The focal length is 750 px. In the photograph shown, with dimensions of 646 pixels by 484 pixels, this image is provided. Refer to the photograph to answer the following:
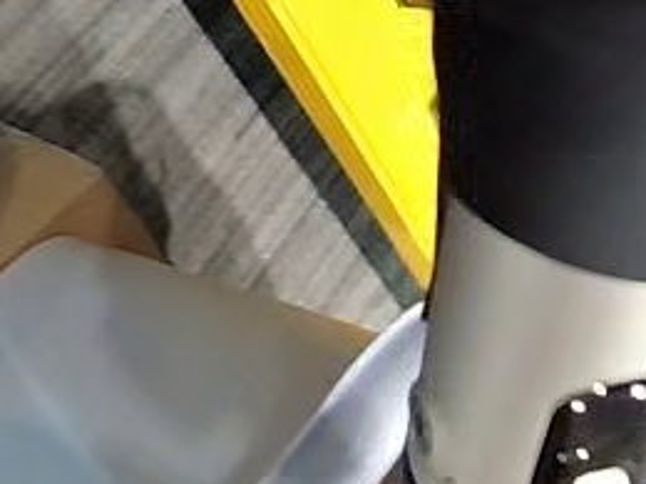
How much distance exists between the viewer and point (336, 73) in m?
0.498

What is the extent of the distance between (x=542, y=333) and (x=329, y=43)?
41.3 cm

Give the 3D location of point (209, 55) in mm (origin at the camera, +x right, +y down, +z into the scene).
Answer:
(-100, -167, 651)

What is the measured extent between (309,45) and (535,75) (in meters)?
0.429

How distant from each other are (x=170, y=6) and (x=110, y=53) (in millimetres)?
65

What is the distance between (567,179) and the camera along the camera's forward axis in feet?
0.250

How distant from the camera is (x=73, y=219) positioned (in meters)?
0.469

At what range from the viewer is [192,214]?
0.690 meters

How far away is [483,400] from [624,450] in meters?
0.023

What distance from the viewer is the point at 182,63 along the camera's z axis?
25.08 inches

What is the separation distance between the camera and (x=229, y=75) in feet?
2.199

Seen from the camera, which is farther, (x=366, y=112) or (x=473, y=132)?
(x=366, y=112)

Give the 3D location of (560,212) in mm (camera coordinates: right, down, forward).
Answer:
(25, -3, 80)

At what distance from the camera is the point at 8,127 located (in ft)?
1.812

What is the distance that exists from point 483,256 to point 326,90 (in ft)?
1.390

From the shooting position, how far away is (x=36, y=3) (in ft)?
1.800

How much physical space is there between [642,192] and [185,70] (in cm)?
60.5

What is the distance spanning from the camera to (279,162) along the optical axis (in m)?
0.738

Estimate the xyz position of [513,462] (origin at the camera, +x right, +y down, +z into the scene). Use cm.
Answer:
(2.8, 3.2, 11.6)
